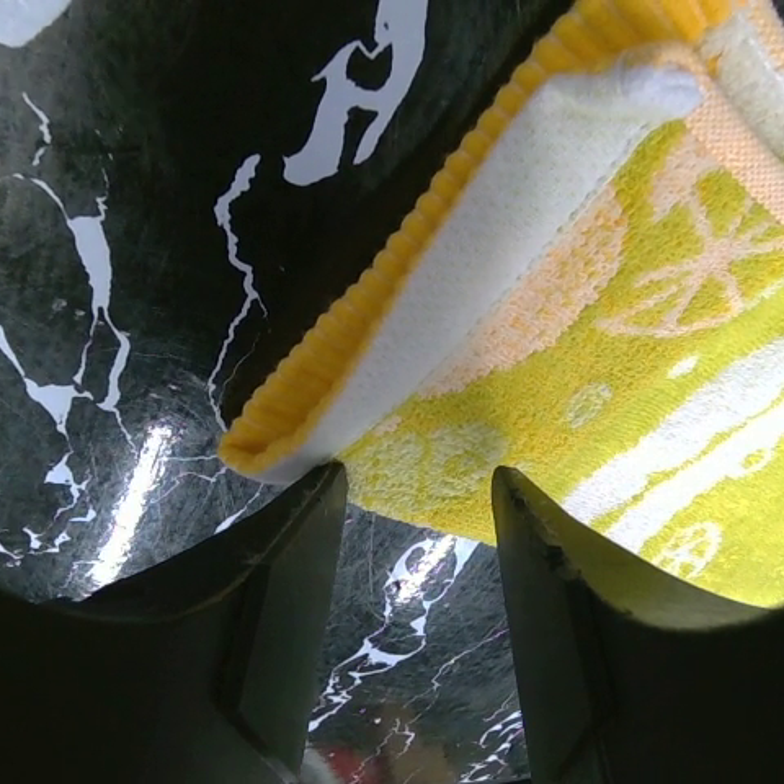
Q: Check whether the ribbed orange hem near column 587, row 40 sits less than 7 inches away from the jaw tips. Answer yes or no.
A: Yes.
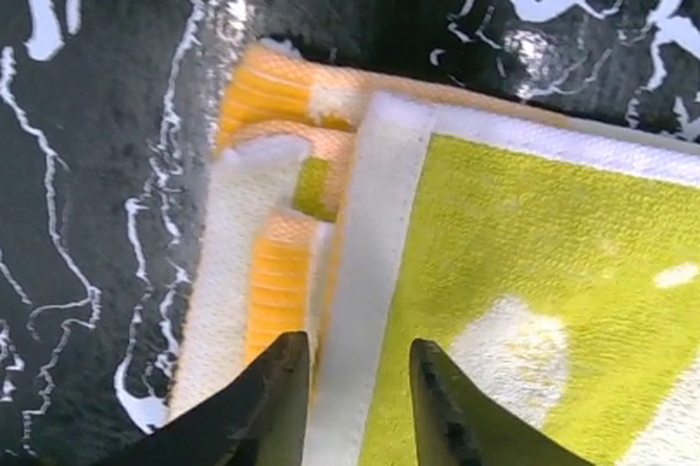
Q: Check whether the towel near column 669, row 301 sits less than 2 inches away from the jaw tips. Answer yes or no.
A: No.
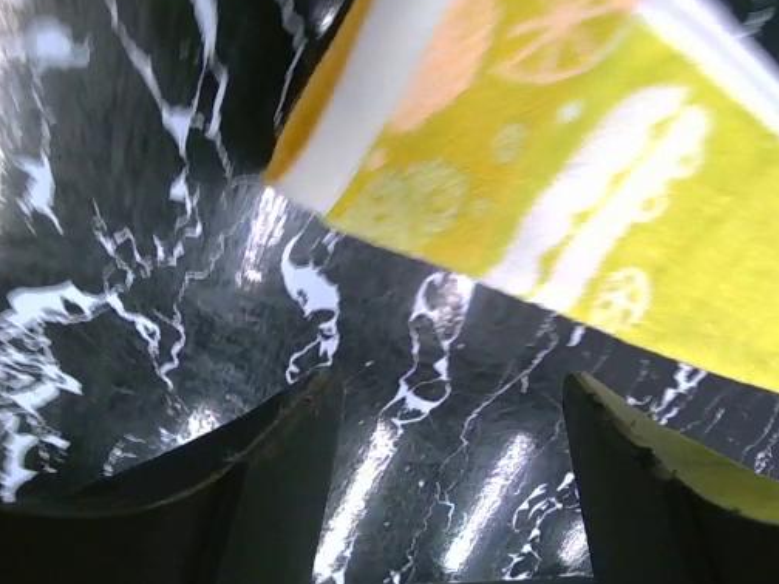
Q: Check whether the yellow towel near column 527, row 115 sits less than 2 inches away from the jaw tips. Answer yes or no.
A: No.
